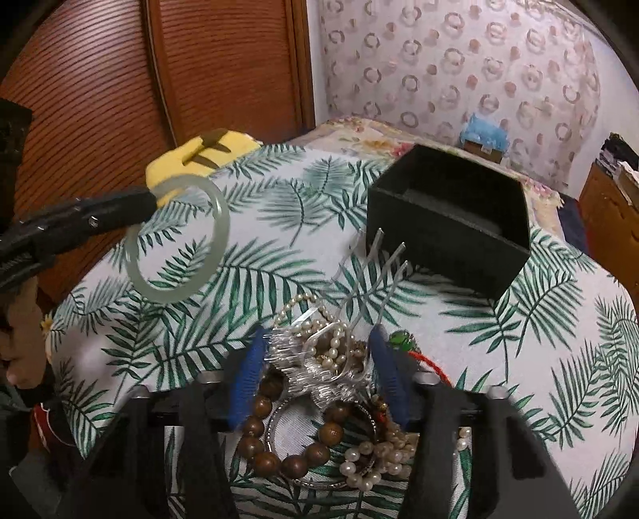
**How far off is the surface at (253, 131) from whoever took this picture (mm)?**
954 millimetres

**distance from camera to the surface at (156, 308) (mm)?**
182 millimetres

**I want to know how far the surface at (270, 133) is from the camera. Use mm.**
1040 millimetres

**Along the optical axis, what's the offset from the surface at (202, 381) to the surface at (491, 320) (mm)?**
78 millimetres

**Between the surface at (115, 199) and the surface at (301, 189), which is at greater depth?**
the surface at (301, 189)

